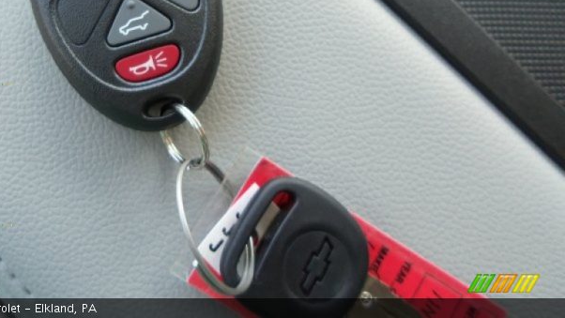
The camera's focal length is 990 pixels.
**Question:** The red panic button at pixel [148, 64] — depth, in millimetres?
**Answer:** 259

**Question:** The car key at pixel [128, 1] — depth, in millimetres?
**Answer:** 262

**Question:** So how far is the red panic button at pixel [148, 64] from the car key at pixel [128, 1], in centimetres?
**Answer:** 1.8

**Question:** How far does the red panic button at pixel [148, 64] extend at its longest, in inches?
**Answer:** 0.7

